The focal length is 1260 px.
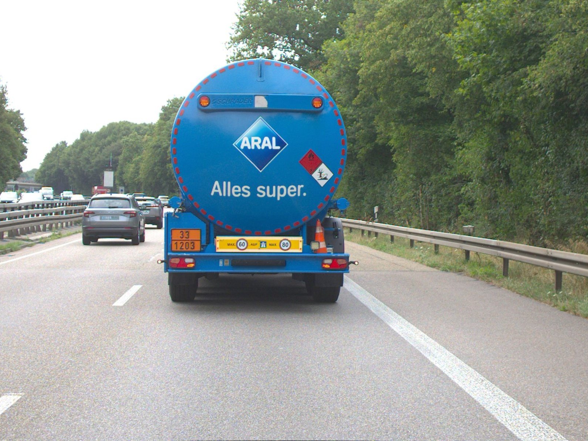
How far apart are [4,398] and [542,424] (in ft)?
13.3

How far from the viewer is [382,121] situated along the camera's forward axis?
5981cm

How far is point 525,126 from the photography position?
3893 cm

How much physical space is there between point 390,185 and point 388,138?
327 cm

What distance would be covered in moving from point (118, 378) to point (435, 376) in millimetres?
2782

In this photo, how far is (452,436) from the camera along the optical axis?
832 cm

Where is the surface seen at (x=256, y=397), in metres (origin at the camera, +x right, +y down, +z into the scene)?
(-0.30, 1.39, 9.95)

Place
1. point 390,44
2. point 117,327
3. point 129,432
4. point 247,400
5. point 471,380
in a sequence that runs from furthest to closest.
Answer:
point 390,44 → point 117,327 → point 471,380 → point 247,400 → point 129,432

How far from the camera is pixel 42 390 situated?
10.0 metres

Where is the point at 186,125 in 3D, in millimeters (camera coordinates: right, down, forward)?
(-1395, -1217, 16268)

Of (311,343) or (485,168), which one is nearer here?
(311,343)

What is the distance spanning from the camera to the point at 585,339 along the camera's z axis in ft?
47.1

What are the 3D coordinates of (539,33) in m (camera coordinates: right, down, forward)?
(5.22, -3.95, 26.85)

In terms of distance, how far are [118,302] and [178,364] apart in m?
6.81

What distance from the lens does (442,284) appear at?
22.9m

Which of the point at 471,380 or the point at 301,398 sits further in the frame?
the point at 471,380

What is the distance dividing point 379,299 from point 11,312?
5.78 metres

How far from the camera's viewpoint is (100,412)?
900 centimetres

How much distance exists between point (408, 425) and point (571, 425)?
3.65ft

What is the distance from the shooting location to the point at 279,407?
9374 mm

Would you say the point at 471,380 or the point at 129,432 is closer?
the point at 129,432

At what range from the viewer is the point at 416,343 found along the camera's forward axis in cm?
1366

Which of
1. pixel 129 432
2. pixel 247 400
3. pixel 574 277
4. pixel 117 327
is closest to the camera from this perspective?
pixel 129 432
